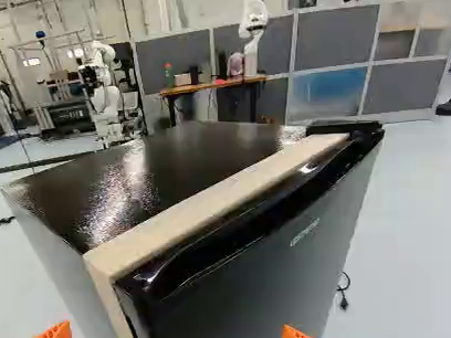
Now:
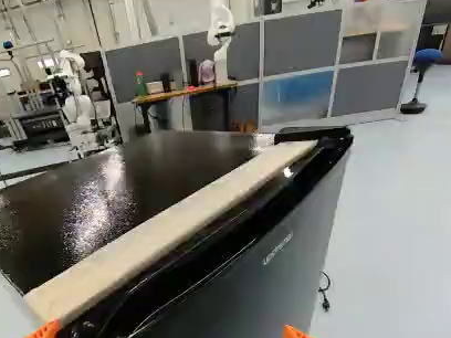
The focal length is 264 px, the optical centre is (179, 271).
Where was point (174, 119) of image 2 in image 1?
[199, 113]
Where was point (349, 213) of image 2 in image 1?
[375, 214]
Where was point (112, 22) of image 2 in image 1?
[142, 13]
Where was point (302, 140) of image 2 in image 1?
[333, 133]
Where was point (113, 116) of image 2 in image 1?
[139, 108]
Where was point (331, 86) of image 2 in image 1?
[363, 83]
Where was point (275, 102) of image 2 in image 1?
[304, 97]
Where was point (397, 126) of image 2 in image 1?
[431, 127]
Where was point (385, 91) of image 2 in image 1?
[420, 90]
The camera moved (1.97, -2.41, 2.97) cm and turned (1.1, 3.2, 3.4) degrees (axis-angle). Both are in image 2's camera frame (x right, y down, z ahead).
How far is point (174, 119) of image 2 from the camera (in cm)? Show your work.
In image 1: (199, 113)
Lens distortion: small
Without the rotation = (199, 113) rotated by (-1.1, -3.2, -3.4) degrees = (175, 120)
Disparity in x = 175 - 174 = 1 px, too small to triangulate
Depth ≈ 324.5 cm
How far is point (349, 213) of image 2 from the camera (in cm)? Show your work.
In image 1: (375, 214)
Lens distortion: small
Without the rotation = (375, 214) rotated by (-1.1, -3.2, -3.4) degrees = (349, 211)
Disparity in y = 211 - 213 = -2 px, too small to triangulate
Depth ≈ 173.7 cm
